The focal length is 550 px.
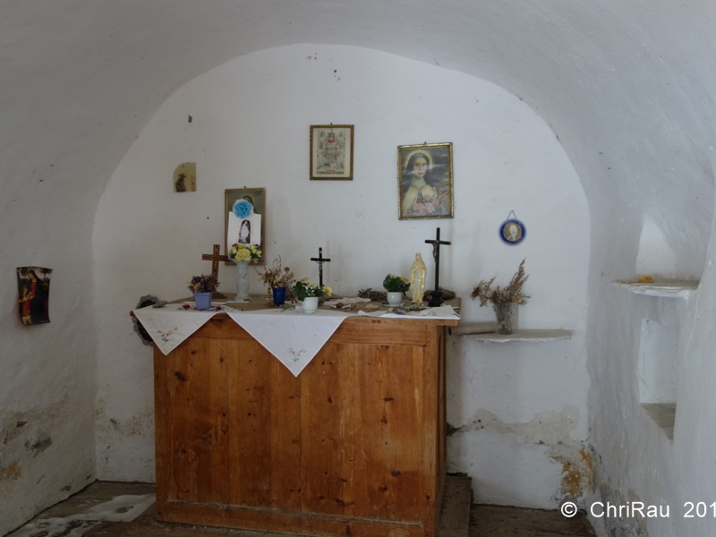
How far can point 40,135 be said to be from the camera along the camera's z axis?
3.21 m

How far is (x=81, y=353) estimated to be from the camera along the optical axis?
3.96 meters

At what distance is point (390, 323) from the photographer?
2964 mm

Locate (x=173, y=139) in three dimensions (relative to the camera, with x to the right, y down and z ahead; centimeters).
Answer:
(-137, -96, 399)

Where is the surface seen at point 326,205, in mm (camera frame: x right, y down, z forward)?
(-227, -448, 3861)

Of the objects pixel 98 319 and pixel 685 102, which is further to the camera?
pixel 98 319

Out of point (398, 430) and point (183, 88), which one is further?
point (183, 88)

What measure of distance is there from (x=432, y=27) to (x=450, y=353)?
2.08 m

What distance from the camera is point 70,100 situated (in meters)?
3.22

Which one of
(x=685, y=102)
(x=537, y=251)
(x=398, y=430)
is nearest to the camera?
(x=685, y=102)

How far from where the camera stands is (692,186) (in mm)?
2245

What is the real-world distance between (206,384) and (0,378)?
1.29m

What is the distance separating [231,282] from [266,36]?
173 cm

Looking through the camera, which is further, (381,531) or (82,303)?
(82,303)

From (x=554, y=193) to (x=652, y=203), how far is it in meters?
1.00

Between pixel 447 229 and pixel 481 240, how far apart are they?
239mm

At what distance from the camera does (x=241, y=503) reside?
3.19 metres

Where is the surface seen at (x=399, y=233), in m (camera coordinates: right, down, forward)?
(0.29, -0.25, 3.79)

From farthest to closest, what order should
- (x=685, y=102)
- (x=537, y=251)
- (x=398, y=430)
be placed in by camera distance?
(x=537, y=251), (x=398, y=430), (x=685, y=102)

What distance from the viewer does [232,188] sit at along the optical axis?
12.9 feet

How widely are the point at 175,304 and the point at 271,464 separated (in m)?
1.15

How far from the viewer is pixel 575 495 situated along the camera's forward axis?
145 inches

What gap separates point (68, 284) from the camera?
382 centimetres
